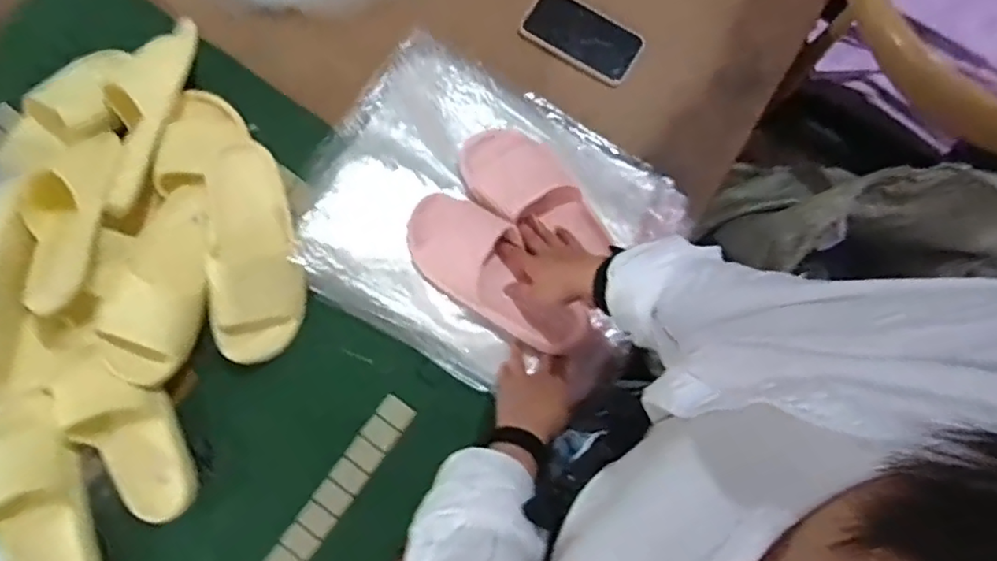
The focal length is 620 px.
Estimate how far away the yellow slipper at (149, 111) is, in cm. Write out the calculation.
Edge pixels: (186, 17), (107, 213)
True size parallel to the image plane ~ 25.9 cm
Apparent size = sqrt((186 - 107)**2 + (213 - 17)**2) = 211 px
Distance from the camera = focal length * true size / apparent size = 620 * 25.9 / 211 = 76.1 cm
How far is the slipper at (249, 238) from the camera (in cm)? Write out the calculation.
Edge pixels: (248, 142), (260, 362)
True size parallel to the image plane ~ 26.3 cm
Apparent size = sqrt((260 - 248)**2 + (362 - 142)**2) = 220 px
Distance from the camera = focal length * true size / apparent size = 620 * 26.3 / 220 = 74.1 cm
